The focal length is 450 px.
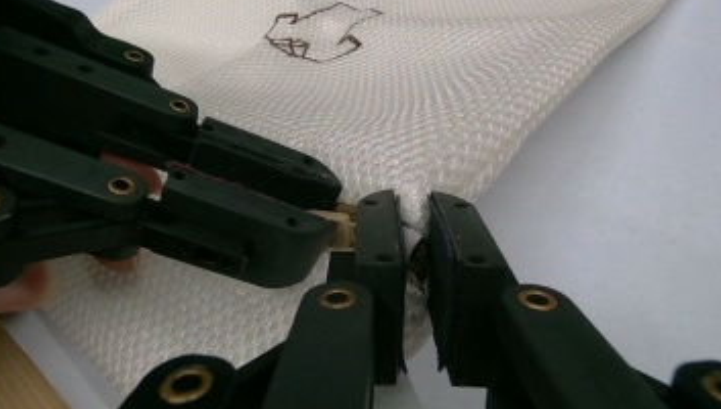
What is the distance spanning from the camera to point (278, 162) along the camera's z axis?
0.344ft

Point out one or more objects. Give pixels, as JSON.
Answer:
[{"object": "bag", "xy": [452, 80]}]

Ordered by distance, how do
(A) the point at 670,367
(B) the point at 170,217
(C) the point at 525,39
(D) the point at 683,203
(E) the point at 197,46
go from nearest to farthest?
(B) the point at 170,217 → (A) the point at 670,367 → (D) the point at 683,203 → (C) the point at 525,39 → (E) the point at 197,46

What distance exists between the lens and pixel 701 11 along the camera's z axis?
22.6 centimetres

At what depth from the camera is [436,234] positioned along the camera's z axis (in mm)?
91

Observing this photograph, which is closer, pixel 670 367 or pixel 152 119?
pixel 152 119

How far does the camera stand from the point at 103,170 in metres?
0.100

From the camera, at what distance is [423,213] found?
0.332 feet

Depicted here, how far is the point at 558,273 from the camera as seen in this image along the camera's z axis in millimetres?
150

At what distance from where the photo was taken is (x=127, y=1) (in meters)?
0.285

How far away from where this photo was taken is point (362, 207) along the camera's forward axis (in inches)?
3.78

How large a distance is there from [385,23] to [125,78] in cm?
16.9

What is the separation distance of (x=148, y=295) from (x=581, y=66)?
176mm

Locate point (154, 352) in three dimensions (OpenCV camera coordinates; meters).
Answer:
(-0.062, 0.045, 0.134)

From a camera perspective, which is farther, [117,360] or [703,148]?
[703,148]

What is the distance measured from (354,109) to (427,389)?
112 mm

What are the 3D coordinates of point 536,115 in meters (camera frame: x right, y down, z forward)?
(0.056, -0.028, 0.140)

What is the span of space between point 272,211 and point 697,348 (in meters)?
0.133
